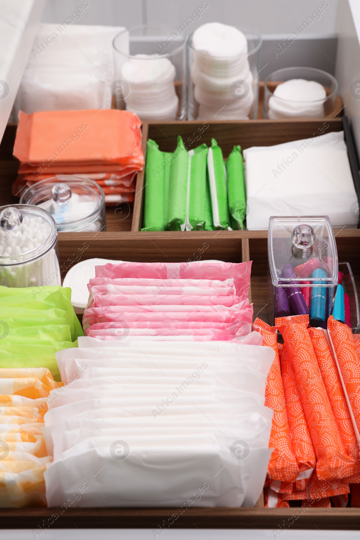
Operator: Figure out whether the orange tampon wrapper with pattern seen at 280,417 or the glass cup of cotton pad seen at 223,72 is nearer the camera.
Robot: the orange tampon wrapper with pattern
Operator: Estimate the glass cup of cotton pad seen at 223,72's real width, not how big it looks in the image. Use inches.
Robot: around 2.6 in
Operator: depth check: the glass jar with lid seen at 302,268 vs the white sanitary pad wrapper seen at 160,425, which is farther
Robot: the glass jar with lid
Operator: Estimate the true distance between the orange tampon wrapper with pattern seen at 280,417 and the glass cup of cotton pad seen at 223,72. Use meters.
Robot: around 0.266 m
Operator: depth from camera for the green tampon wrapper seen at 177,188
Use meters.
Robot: around 0.473 m
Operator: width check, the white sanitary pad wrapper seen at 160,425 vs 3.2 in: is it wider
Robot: yes
